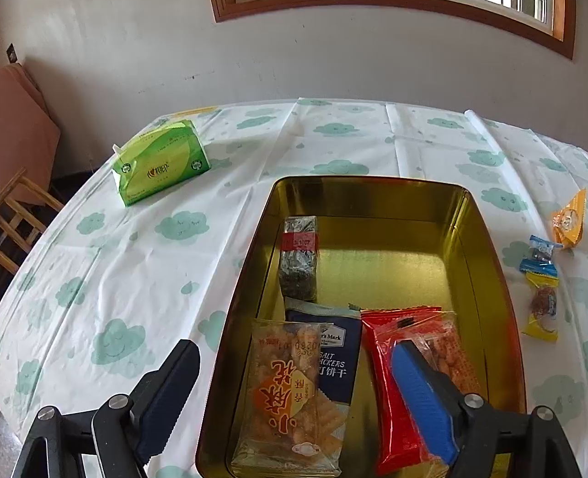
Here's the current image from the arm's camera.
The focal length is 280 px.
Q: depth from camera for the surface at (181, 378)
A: approximately 3.4 inches
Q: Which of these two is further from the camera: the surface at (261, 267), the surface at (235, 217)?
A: the surface at (235, 217)
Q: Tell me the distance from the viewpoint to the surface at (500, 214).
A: approximately 10.1 inches
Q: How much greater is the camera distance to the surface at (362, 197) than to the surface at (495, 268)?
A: approximately 3.6 inches
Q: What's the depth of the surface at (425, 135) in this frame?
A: approximately 15.1 inches
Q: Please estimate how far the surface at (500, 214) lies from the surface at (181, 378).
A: approximately 13.1 inches
